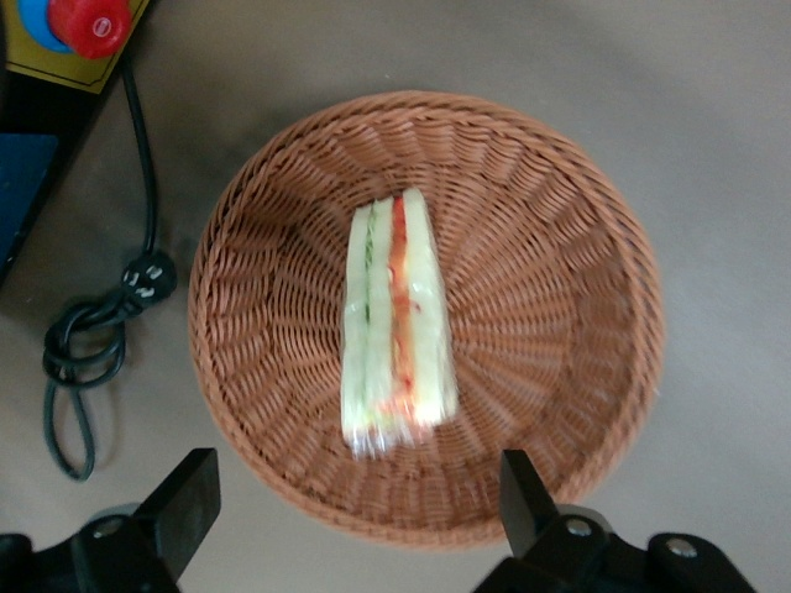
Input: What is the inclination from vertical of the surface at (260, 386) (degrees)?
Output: 31 degrees
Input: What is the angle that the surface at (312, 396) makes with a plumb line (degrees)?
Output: 88 degrees
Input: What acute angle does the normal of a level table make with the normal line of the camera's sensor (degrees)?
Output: 14 degrees
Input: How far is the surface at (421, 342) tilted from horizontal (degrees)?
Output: 46 degrees
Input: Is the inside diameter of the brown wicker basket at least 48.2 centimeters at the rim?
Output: nope
